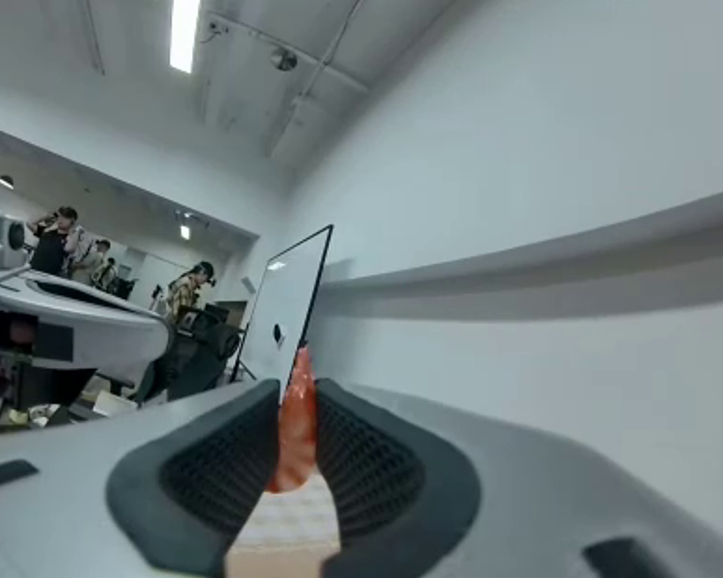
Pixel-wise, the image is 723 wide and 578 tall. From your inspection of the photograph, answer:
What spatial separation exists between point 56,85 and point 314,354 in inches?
173.25

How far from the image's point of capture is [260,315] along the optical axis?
195.5cm

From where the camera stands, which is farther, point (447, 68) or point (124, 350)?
point (447, 68)

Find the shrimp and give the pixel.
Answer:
(297, 421)

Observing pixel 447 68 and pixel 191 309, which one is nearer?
pixel 447 68

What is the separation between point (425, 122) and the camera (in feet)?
3.879

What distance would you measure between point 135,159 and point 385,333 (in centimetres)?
321.3

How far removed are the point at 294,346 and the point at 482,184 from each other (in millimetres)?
994

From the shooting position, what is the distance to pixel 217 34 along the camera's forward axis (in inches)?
59.44

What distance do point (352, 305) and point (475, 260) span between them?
866 mm

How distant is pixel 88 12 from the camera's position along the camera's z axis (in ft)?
3.643

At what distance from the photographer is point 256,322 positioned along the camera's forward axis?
1.964 meters

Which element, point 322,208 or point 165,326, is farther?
point 322,208

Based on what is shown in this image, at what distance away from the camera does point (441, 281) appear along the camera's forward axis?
1.084 metres

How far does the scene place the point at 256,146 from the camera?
3064mm

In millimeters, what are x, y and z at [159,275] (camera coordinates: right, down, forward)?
(-3566, -139, 4223)

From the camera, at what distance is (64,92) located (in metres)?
1.688

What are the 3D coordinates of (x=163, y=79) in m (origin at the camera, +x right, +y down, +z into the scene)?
(-2.220, -2.430, 2.194)
